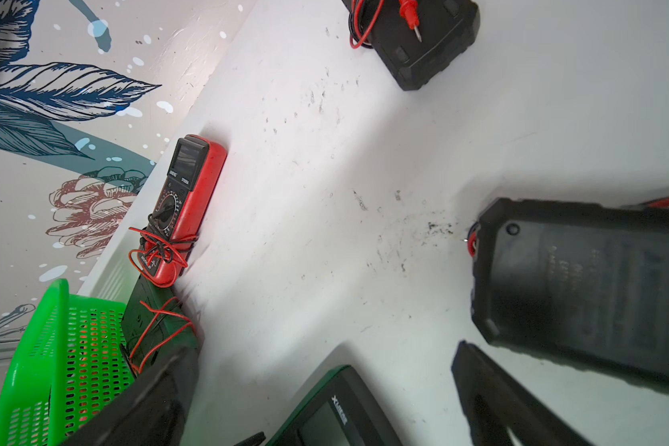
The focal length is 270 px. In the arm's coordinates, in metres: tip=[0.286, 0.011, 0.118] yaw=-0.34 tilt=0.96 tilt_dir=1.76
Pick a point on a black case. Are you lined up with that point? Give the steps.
Black case: at (585, 298)
Going straight down, the gripper lands at: (421, 331)
Offset right in the image: about 0.080 m
Offset up in the image: about 0.019 m
Image right, in the arm's axes = (cos(yaw), sin(yaw)) = (cos(-0.34), sin(-0.34)) = (0.943, -0.333)
Image up, in the arm's axes = (-sin(yaw), cos(yaw)) = (0.333, 0.943)
Move = offset right * image right + offset up * image up = 0.080 * (0.943, -0.333) + 0.019 * (0.333, 0.943) = (0.082, -0.009) m
New position = tip + move = (0.286, 0.011) + (0.082, -0.009) = (0.368, 0.002) m
Length of the move = sqrt(0.082^2 + (-0.009)^2) = 0.082 m
Lined up (within 0.02 m)? 0.082 >= 0.02, so no
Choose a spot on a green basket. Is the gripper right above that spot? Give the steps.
Green basket: at (57, 340)
Going straight down, the gripper lands at: (421, 331)
Offset right in the image: about -0.393 m
Offset up in the image: about -0.026 m
Image right, in the arm's axes = (cos(yaw), sin(yaw)) = (cos(-0.34), sin(-0.34)) = (0.943, -0.333)
Image up, in the arm's axes = (-sin(yaw), cos(yaw)) = (0.333, 0.943)
Move = offset right * image right + offset up * image up = -0.393 * (0.943, -0.333) + (-0.026) * (0.333, 0.943) = (-0.379, 0.106) m
New position = tip + move = (0.286, 0.011) + (-0.379, 0.106) = (-0.093, 0.117) m
Length of the move = sqrt((-0.379)^2 + 0.106^2) = 0.394 m
Lined up (within 0.02 m)? 0.394 >= 0.02, so no
